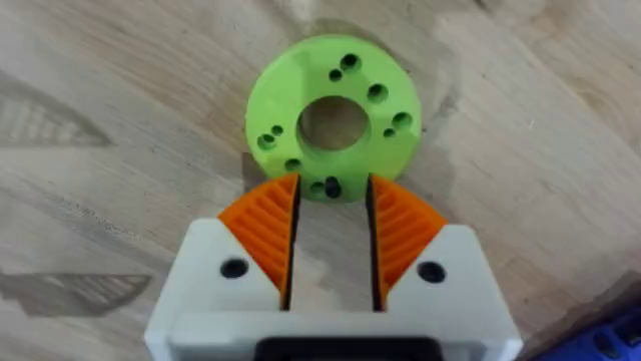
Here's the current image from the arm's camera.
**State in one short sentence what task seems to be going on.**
The gripper seems to be reaching for a round green part, or for the small black piece on it.

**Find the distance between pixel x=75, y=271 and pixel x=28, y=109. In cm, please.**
11.7 cm

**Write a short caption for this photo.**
Gripper over a green ring with holes

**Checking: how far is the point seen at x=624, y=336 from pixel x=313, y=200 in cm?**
24.7 cm

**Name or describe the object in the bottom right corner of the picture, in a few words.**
Part of a blue object with dark holes

